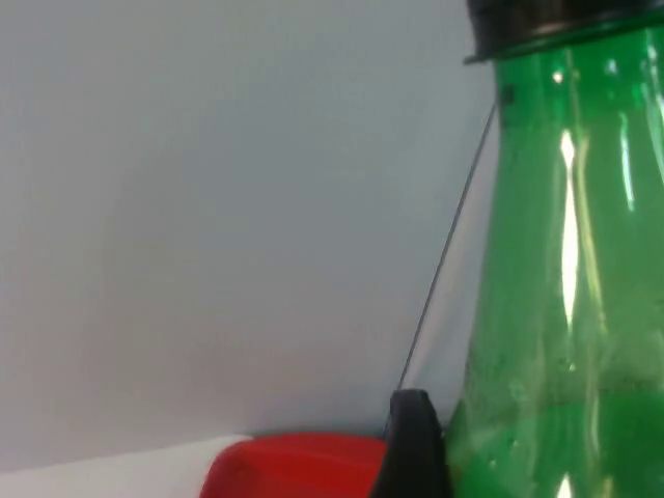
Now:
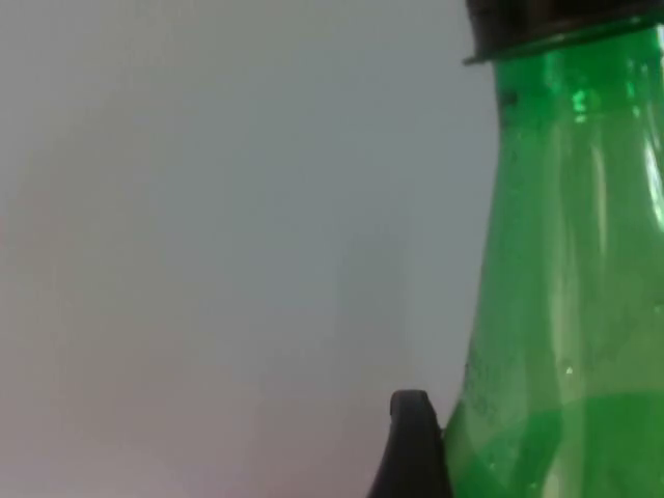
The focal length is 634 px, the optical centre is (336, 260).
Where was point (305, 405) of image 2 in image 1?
[200, 305]
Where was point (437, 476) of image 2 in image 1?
on the gripper
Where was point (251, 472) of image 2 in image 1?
[196, 363]
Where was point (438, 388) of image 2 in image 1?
[303, 262]
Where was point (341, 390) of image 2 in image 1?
[221, 286]
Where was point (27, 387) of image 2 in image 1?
out of view
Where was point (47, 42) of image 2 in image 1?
out of view
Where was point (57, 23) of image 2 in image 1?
out of view
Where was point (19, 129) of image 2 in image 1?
out of view
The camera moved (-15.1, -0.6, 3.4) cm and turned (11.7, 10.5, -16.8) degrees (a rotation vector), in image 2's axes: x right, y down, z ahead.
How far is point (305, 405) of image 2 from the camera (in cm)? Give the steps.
In image 1: (200, 305)
Lens distortion: small
Without the rotation = (200, 305) rotated by (-11.7, -10.5, 16.8) degrees = (39, 380)
Disparity in x = 39 - 305 = -266 px
Pixels from centre = 39 - 336 = -297 px
Depth = (focal length * move right - pixels from centre * move ahead) / disparity = (634 * (-15.1) - (-297) * 3.4) / (-266) = (-9573.4 - (-1009.8)) / (-266) = -8563.6 / (-266) = 32.2 cm
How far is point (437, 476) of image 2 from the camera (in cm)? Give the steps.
In image 1: it moves with the camera, so can't triangulate
Depth by eye: about 8.5 cm
